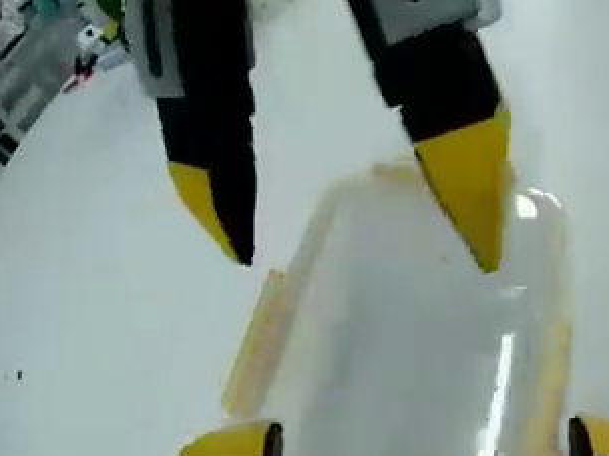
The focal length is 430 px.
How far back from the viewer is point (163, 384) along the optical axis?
267 millimetres

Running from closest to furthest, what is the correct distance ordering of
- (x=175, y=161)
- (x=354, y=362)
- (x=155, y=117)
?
(x=175, y=161) < (x=354, y=362) < (x=155, y=117)

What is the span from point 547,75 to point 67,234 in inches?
20.26

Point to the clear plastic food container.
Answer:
[417,416]

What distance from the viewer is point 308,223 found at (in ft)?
0.942

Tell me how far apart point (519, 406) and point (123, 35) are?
89.0 centimetres

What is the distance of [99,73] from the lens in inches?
31.57

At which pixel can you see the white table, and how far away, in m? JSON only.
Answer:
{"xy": [95, 324], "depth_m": 0.335}

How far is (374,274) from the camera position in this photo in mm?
243

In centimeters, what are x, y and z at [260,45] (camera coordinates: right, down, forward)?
(-6.5, -22.2, 49.5)

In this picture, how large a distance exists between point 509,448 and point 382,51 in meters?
0.173

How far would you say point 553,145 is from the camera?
23.6 centimetres

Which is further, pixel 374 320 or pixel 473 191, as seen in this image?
pixel 374 320

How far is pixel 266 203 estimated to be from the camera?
0.316 metres

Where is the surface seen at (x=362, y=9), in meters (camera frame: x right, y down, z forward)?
(0.010, -0.048, 0.084)

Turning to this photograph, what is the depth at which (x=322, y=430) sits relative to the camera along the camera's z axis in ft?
0.670

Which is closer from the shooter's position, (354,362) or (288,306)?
(354,362)

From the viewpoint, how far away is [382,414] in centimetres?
19.5

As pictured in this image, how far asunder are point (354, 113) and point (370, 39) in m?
0.255
